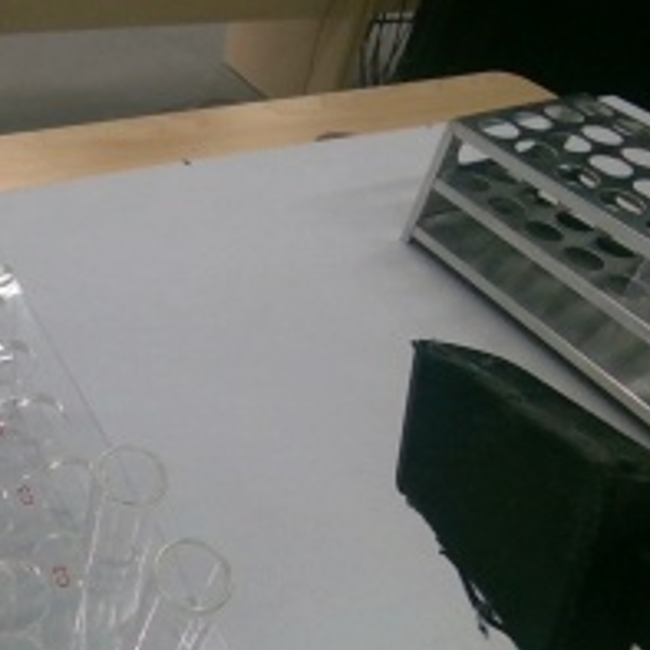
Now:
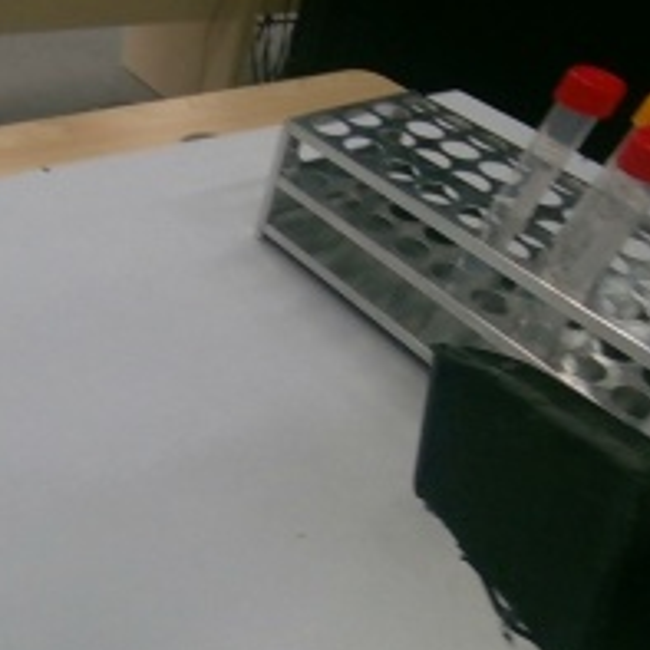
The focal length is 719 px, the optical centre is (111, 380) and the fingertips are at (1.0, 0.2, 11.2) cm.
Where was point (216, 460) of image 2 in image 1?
[369, 464]
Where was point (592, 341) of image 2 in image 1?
out of view
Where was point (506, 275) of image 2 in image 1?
out of view
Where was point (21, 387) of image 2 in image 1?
[176, 378]
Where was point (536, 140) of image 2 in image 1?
out of view
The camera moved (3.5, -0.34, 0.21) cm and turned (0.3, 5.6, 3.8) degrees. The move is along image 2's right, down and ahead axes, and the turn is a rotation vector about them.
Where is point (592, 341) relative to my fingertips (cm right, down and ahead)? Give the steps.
Same point in image 1: out of view, so can't triangulate
Depth: about 28.5 cm
Right of the camera = (x - centre x) * depth / focal length = (592 - 111) * 28.5 / 719 = 19.1 cm
Down from the camera = (y - centre y) * depth / focal length = (341 - 380) * 28.5 / 719 = -1.5 cm
From the fingertips = (right, down, depth) - fingertips = (19.1, -1.5, 28.5) - (1.0, 0.2, 11.2) = (18.1, -1.7, 17.3) cm
Would the fingertips close on that exact spot? no
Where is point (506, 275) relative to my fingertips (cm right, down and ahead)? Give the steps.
Same point in image 1: out of view, so can't triangulate
Depth: about 31.4 cm
Right of the camera: about 17.4 cm
Down from the camera: about -4.6 cm
From the fingertips = (right, down, depth) - fingertips = (17.4, -4.6, 31.4) - (1.0, 0.2, 11.2) = (16.4, -4.8, 20.2) cm
Would the fingertips close on that exact spot? no
